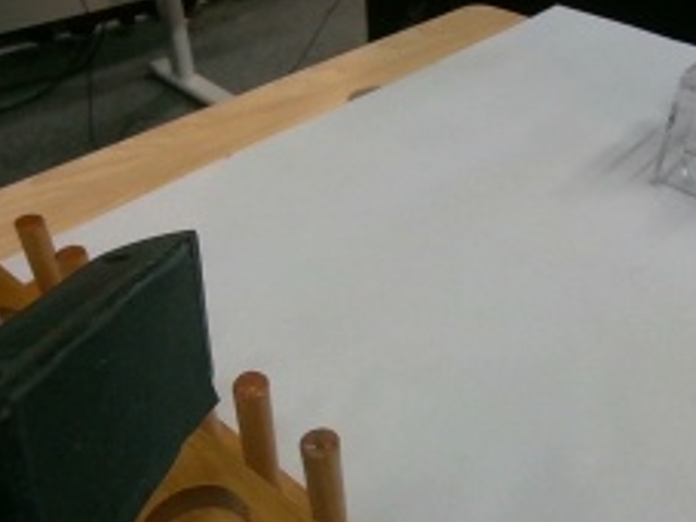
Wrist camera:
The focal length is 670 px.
> checking depth order, the point at (246, 38) or the point at (473, 69) nearer the camera?
the point at (473, 69)
> I'd like the distance from the camera to the point at (397, 56).
0.592 m
> Please verify whether the lens is less than 0.7 m from the point at (219, 293). Yes or no?
yes
> What's the z-distance of the point at (102, 489) from the camera?
0.075 m
> Tell me the distance between the point at (473, 69) and the point at (102, 489).
0.499 m
> Give the depth of the point at (179, 16) relative to the camera.
1.736 m
> Say the depth of the point at (228, 41).
2.115 m
